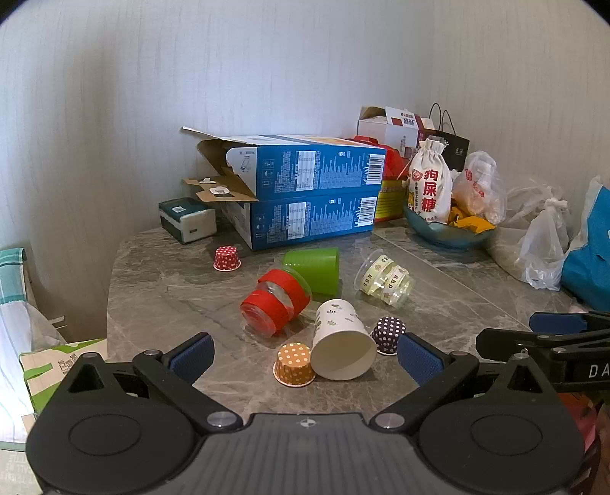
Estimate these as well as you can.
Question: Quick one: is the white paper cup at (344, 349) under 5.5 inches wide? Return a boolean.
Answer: true

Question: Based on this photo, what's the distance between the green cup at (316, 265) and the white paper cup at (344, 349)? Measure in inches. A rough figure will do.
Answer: Best guess: 6 inches.

